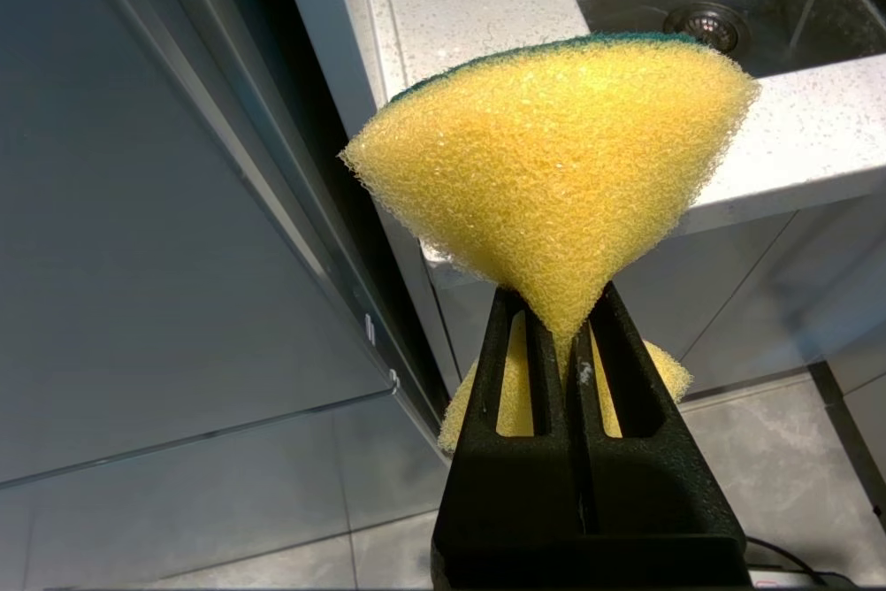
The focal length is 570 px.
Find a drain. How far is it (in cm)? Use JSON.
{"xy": [706, 20], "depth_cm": 79.6}
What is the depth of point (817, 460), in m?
1.065
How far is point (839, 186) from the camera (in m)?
0.411
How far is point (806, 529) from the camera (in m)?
1.014
